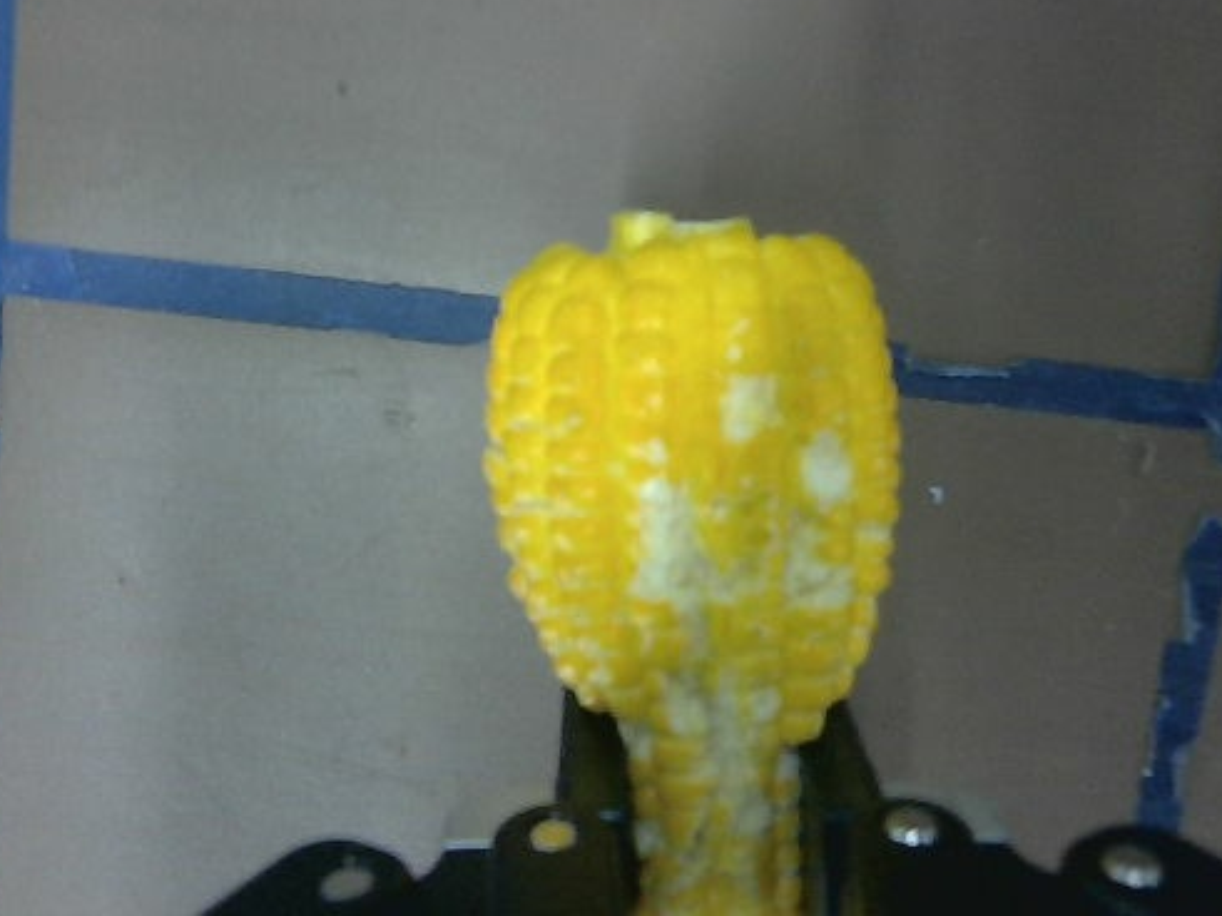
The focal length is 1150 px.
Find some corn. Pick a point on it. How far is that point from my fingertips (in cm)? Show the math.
Where the fingertips would meet: pixel (696, 737), depth ≈ 16.0 cm
Corn: pixel (690, 461), depth ≈ 13.2 cm
Forward = object depth - fingertip depth = 13.2 - 16.0 = -2.8 cm
Right of the fingertips ≈ -0.3 cm
Down from the fingertips ≈ -4.2 cm
Straight-line distance = √(forward² + right² + down²) = √((-2.8)² + (-0.3)² + (-4.2)²) = 5.1 cm
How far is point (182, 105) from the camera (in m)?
0.21
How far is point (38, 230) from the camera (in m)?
0.22
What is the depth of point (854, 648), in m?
0.14
